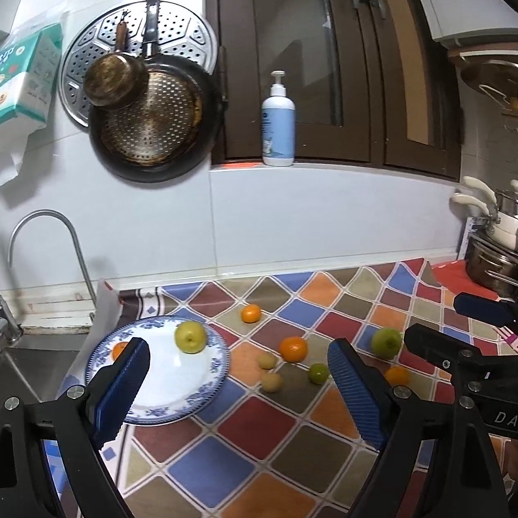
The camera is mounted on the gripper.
1. In the camera's view, which way would the yellow-green apple need to slide to line up with the soap bottle at <277, 124>: right or left?
right
2. Suppose the soap bottle at <277, 124> stays put and the yellow-green apple gets nudged toward it. Seen from the camera, does the yellow-green apple slide left or right?
right
3. A curtain is lowered over the photo from its top edge. Which of the soap bottle at <277, 124> or the yellow-green apple gets covered first?
the soap bottle
